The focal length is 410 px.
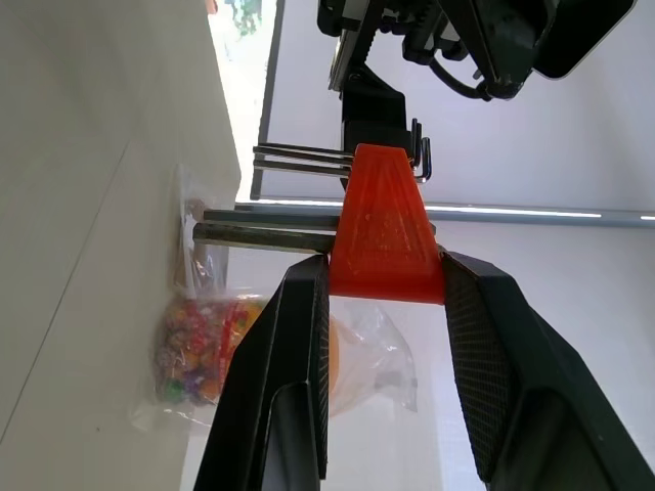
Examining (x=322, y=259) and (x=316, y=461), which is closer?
(x=316, y=461)

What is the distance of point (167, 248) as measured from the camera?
1.404ft

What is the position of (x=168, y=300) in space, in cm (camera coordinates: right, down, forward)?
(-16.7, 6.0, 43.6)

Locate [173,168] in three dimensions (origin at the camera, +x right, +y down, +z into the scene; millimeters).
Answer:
(-166, -85, 447)

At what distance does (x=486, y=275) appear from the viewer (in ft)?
0.249

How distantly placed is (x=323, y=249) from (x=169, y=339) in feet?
1.228

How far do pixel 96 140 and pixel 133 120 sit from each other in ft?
0.217

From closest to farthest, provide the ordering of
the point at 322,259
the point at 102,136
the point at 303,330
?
1. the point at 303,330
2. the point at 322,259
3. the point at 102,136

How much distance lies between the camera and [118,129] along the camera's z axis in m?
0.339

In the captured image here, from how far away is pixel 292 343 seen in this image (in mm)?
66

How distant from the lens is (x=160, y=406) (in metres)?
0.432

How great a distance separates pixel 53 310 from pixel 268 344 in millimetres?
260

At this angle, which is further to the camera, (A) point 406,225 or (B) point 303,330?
(A) point 406,225

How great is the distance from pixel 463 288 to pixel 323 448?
0.041 meters

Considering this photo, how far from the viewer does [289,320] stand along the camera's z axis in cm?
7.0

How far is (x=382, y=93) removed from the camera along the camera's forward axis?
20.9 cm

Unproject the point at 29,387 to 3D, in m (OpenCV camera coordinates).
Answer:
(-0.180, 0.087, 0.244)

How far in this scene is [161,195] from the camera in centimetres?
41.9

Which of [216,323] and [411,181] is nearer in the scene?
[411,181]

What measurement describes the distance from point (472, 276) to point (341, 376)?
41.1 cm

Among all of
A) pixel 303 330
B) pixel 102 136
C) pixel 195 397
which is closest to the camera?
pixel 303 330

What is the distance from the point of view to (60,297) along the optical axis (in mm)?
271

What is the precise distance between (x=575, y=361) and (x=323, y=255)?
59mm
